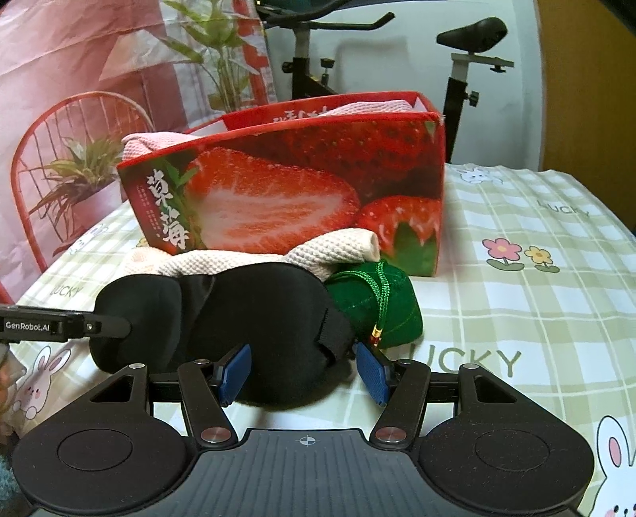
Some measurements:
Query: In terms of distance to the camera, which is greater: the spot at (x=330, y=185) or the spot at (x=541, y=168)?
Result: The spot at (x=541, y=168)
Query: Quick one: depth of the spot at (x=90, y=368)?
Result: 20.6 centimeters
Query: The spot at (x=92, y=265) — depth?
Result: 36.8 centimeters
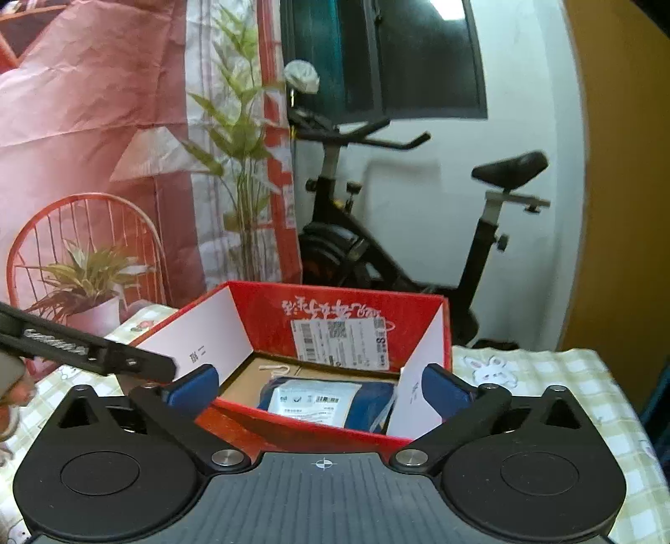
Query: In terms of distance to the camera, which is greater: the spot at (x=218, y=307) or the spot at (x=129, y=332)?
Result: The spot at (x=129, y=332)
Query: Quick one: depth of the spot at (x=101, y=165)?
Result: 51.8 centimeters
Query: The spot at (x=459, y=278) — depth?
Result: 118.2 centimeters
